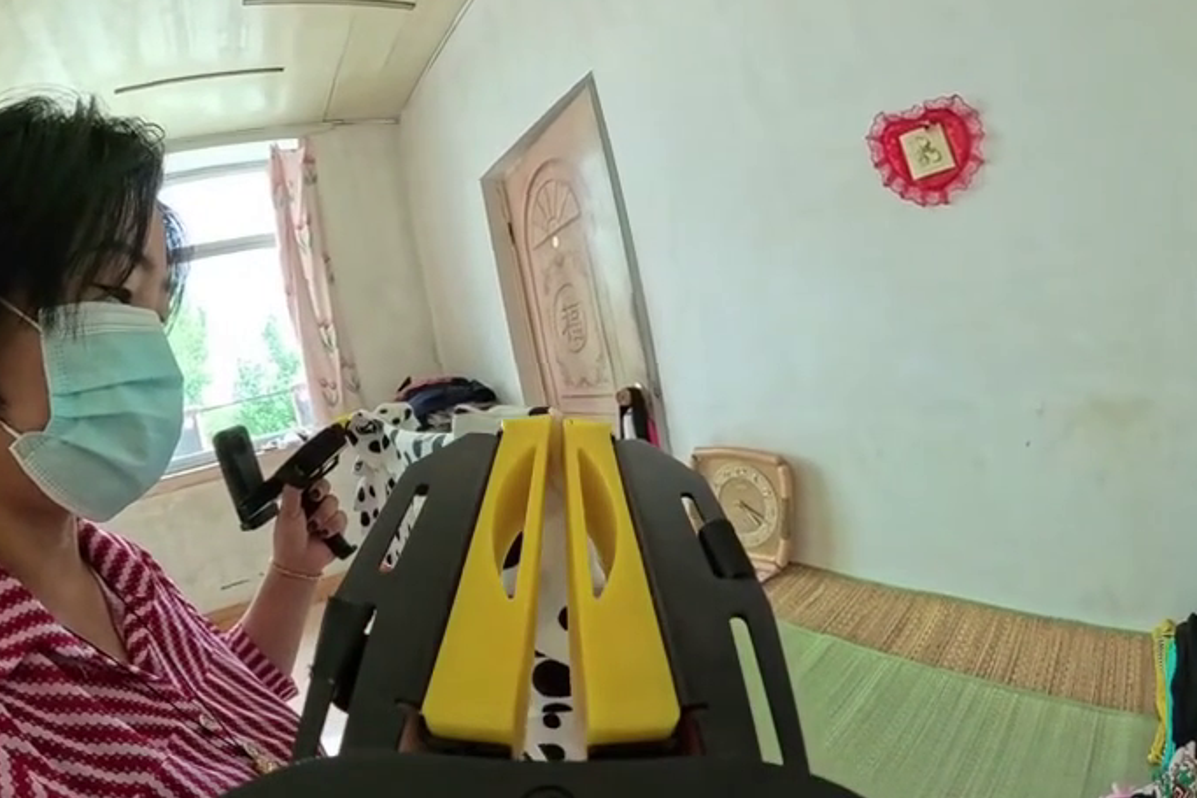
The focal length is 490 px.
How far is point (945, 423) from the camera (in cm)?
94.8
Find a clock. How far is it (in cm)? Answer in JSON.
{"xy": [752, 486], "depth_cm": 142.9}
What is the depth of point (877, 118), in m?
0.87
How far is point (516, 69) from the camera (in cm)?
195.0
